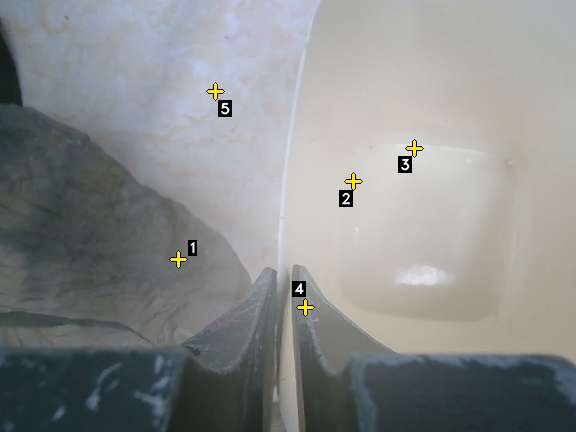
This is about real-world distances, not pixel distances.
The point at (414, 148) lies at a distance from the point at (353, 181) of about 6.4 cm.
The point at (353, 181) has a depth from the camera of 38.0 cm.
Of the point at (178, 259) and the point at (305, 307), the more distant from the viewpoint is the point at (178, 259).
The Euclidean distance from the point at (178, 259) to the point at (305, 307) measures 30.0 cm.
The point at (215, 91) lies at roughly 41.0 cm from the camera.
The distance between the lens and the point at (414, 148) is 36.7 cm.
